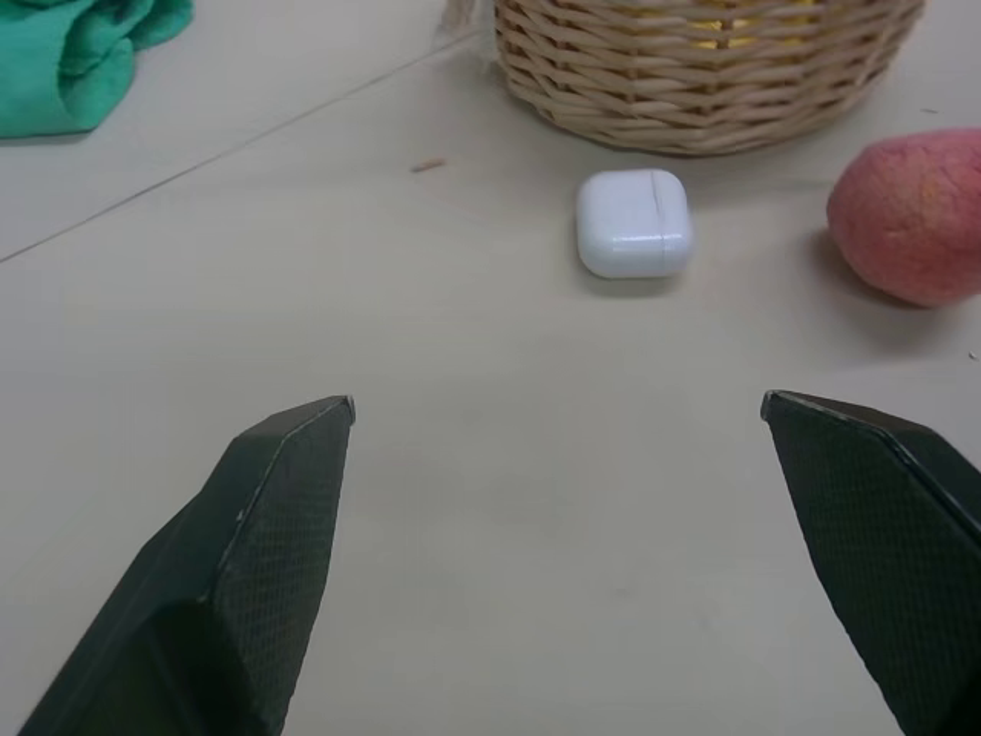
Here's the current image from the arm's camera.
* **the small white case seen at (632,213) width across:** 4.2 centimetres
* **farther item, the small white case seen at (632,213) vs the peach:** the small white case
